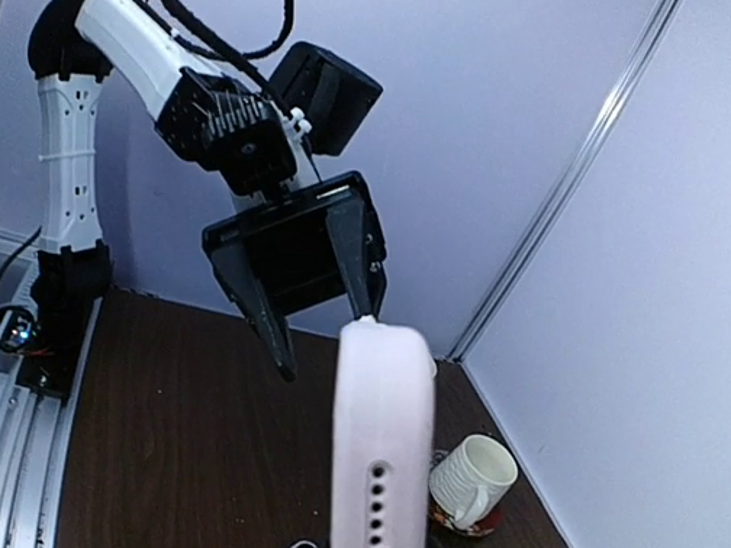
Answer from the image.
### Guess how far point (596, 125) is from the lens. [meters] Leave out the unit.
0.857

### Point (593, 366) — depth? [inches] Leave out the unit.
29.8

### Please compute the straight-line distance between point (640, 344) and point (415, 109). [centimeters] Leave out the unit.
51.7

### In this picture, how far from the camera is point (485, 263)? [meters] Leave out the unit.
0.969

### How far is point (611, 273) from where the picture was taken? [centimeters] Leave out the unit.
77.7

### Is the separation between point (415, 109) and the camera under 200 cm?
yes

